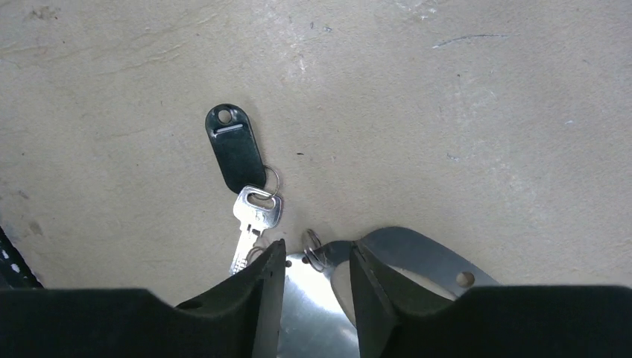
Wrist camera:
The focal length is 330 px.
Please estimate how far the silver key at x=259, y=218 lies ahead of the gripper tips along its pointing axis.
2 centimetres

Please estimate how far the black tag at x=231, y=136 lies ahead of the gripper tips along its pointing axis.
4 centimetres

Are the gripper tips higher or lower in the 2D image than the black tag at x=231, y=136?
lower

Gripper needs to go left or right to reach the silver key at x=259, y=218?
left

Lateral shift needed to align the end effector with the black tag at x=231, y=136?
left: 4 centimetres

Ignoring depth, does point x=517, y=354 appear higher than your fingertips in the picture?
no

